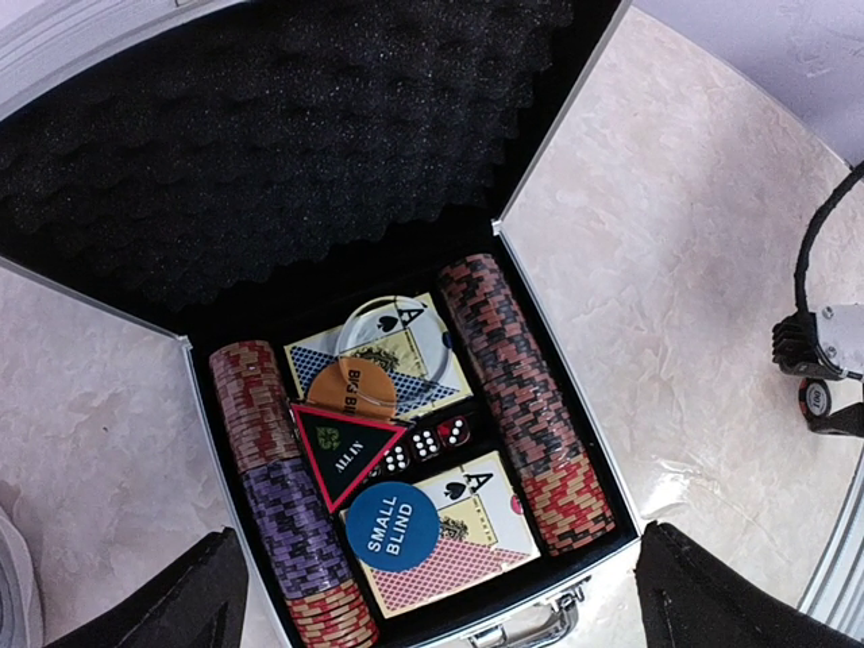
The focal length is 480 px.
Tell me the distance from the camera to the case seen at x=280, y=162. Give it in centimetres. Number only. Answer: 15.5
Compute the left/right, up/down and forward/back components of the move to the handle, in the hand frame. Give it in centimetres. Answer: right: 7.3; down: 16.7; forward: 7.0
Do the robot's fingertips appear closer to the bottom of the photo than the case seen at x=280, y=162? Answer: yes
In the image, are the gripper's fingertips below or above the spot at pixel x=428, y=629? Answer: above
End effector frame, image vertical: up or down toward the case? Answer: up
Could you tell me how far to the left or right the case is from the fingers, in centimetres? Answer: left: 5.5
